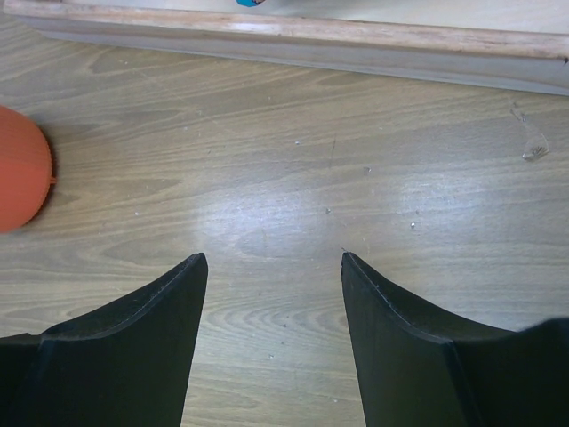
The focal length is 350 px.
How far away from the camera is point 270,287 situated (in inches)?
12.48

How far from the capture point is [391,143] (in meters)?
0.29

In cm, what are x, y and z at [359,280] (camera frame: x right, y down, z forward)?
(2.3, 2.1, 11.0)

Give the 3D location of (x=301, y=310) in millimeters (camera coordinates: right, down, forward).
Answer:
(13, 84, 307)

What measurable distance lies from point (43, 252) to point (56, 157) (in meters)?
0.11

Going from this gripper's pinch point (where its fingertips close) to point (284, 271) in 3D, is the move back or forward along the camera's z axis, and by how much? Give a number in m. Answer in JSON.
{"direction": "forward", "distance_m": 0.165}

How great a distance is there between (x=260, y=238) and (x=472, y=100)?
0.21 meters

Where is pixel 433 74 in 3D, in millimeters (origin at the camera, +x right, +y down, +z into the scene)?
(115, -111, 273)

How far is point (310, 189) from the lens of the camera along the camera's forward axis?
31.2cm

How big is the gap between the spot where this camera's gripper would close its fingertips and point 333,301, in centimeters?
16.6

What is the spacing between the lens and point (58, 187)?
0.40 meters

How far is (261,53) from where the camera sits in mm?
316

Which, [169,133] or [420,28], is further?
[169,133]

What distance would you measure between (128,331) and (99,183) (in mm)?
361

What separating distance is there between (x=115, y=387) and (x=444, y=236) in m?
0.26

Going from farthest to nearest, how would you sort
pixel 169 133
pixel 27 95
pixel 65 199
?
pixel 27 95
pixel 65 199
pixel 169 133

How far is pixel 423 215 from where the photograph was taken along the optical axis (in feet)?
0.92

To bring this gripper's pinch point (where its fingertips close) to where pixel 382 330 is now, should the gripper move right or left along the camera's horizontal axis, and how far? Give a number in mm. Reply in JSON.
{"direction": "right", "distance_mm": 30}

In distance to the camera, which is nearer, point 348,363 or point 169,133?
point 348,363

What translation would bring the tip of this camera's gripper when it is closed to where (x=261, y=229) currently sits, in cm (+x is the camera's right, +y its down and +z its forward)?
(-1.7, -0.6, 17.4)

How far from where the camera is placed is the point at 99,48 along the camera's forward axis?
0.40 metres

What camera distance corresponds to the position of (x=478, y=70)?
250 millimetres

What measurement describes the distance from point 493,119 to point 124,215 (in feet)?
1.18

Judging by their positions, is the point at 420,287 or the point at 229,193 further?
the point at 229,193

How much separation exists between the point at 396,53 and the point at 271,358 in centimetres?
27.1

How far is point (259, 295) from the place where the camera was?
1.049ft

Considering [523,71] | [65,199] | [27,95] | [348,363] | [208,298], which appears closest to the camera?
[523,71]
